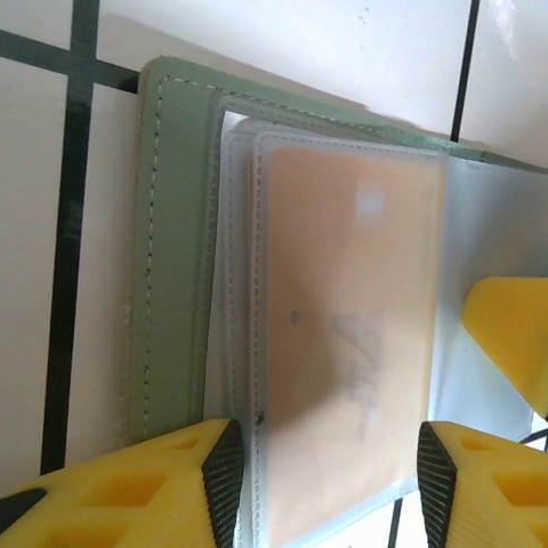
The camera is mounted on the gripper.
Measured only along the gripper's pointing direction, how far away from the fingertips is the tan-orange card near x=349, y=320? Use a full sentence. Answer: Along the gripper's pointing direction, the tan-orange card near x=349, y=320 lies ahead of the fingertips by 24 mm.
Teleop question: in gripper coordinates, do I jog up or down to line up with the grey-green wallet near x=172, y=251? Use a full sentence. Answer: In gripper coordinates, pointing straight at the grey-green wallet near x=172, y=251 requires the gripper to move up.
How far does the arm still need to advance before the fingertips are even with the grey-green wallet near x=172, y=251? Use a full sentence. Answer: Along where the gripper points, the separation between its tips and the grey-green wallet near x=172, y=251 is 11 mm.
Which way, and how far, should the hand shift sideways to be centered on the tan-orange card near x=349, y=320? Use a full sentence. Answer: The arm's lateral step to align the jaws with the tan-orange card near x=349, y=320 is 5 mm to the right.
